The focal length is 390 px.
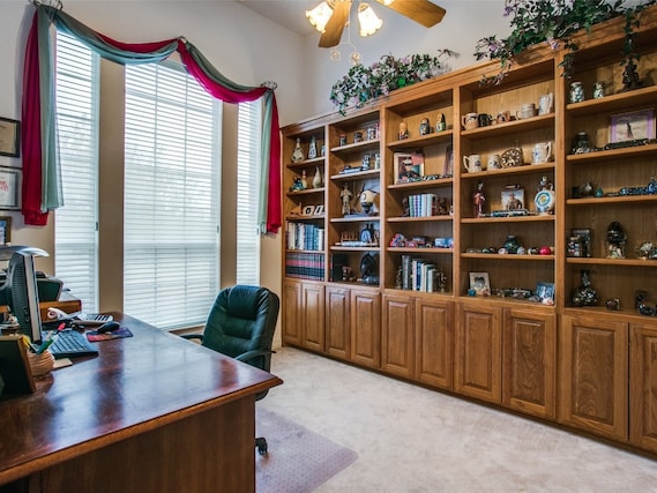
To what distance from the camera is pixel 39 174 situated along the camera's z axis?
107 inches

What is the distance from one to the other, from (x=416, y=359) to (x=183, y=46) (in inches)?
135

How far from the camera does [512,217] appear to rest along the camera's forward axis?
2.81m

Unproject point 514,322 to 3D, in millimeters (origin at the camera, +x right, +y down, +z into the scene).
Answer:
(1303, 534, 2735)

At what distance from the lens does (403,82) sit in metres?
3.40

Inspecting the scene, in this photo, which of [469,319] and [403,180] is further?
[403,180]

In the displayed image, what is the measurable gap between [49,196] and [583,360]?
3753 mm

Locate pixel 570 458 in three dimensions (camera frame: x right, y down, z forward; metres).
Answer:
(1.39, 1.22, 2.25)

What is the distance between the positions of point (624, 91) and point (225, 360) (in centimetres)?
285

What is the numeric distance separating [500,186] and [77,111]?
11.1ft

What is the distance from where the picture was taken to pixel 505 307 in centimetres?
277

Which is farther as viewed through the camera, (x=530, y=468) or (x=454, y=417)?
(x=454, y=417)

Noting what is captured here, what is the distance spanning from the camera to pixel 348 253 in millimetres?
4205

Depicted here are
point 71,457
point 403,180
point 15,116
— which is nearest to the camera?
point 71,457

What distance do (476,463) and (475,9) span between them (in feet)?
11.2

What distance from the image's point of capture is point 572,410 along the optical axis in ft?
8.22

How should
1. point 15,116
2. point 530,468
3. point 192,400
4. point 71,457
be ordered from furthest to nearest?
point 15,116 > point 530,468 > point 192,400 > point 71,457

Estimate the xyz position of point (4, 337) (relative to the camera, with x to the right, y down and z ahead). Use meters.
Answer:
(-1.01, 0.28, 1.21)

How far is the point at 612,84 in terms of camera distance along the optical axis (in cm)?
264

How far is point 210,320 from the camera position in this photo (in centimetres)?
245

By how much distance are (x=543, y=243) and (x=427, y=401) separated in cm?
150

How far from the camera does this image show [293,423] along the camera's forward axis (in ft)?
8.61

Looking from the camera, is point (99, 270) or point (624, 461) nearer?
point (624, 461)
